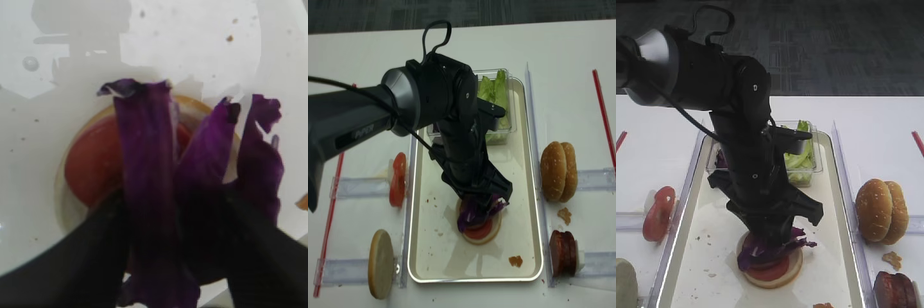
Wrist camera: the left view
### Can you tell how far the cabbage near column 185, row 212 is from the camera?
I'd say 0.117 m.

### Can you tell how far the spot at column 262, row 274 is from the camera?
I'd say 0.071 m.

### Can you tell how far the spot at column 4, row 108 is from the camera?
I'd say 0.137 m.

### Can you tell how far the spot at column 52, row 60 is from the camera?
I'd say 0.133 m.

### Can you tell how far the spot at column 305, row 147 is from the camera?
I'd say 0.171 m.

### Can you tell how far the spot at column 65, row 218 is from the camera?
I'd say 0.150 m.

